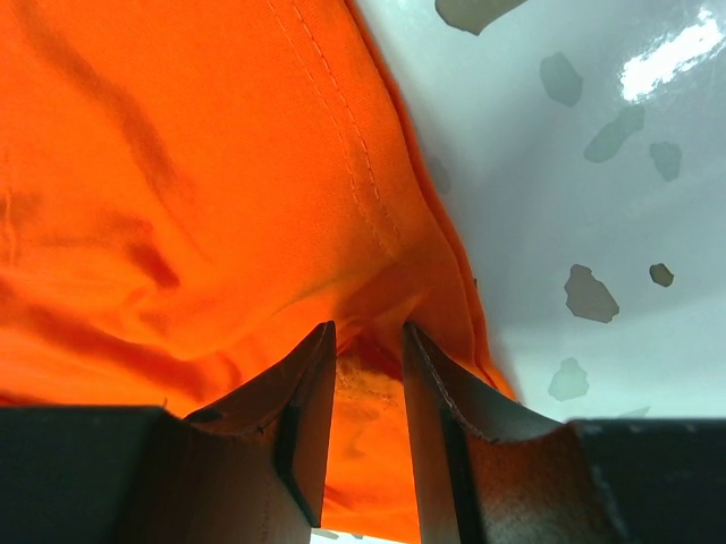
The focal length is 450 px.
TCP approach offset of the orange cloth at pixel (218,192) ... 2.3 cm.
the orange cloth horizontal side vs hand ... Left.
